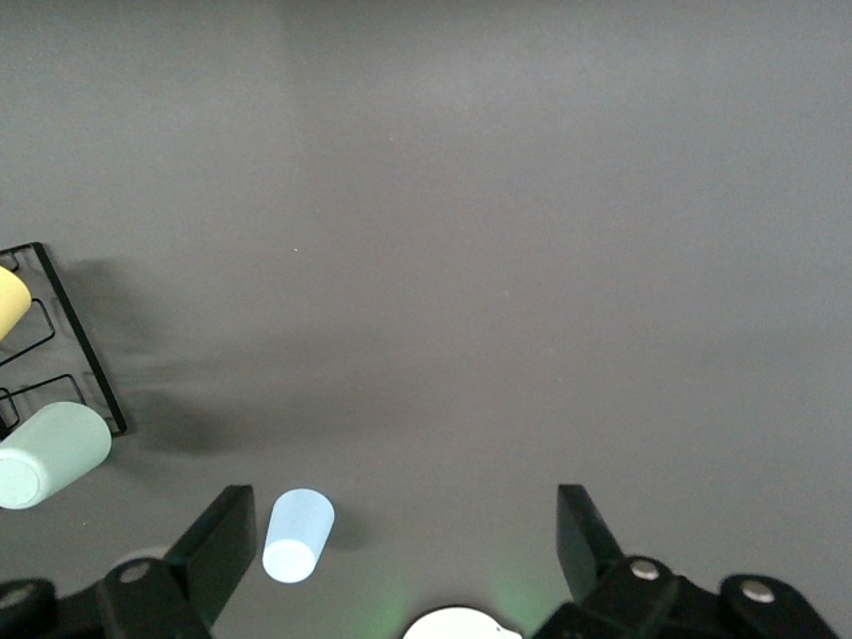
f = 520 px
(1) Edge to edge, how wide is the blue cup at pixel <298, 534> (meters)? Round it. Just the number.
Solution: 0.07
(2) Quick question, how long is the blue cup at pixel <298, 534> (meters)? Round it. Just the number.
Solution: 0.11
